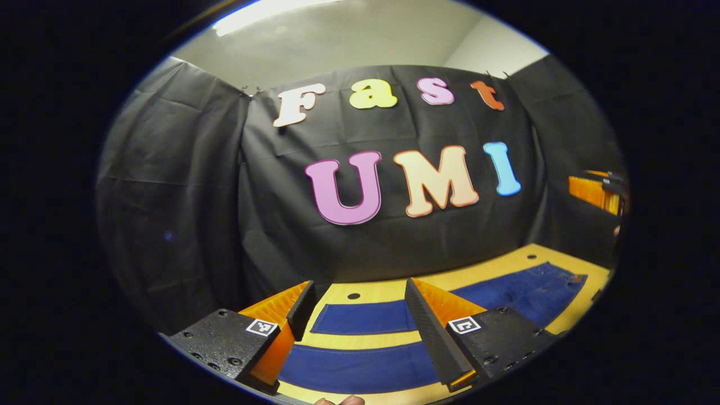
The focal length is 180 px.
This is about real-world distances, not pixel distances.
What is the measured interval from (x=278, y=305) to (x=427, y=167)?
58.1cm

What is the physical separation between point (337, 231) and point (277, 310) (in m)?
0.518

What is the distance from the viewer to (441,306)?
0.251 ft

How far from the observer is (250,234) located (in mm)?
605

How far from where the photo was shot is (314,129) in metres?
0.585

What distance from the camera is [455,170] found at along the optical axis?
0.546 metres

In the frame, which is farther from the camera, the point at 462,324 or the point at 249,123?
the point at 249,123

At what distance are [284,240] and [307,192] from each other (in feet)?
0.731

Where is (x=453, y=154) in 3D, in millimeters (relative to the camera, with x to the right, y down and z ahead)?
(324, -200, 544)

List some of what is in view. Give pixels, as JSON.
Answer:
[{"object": "jeans", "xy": [360, 368]}, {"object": "waist", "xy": [571, 278]}, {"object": "black cloth wall", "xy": [281, 225]}, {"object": "wooden table", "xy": [388, 289]}]

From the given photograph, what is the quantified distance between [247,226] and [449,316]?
73.1cm

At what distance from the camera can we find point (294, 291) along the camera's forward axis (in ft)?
0.337

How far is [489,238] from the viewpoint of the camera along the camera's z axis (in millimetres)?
559

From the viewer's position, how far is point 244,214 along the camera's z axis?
609 millimetres

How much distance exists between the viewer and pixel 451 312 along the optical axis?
0.069 metres

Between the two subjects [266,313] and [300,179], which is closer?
[266,313]

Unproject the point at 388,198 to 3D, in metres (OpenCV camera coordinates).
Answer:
(0.094, -0.023, 0.578)

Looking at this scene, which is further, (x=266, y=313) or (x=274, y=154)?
(x=274, y=154)
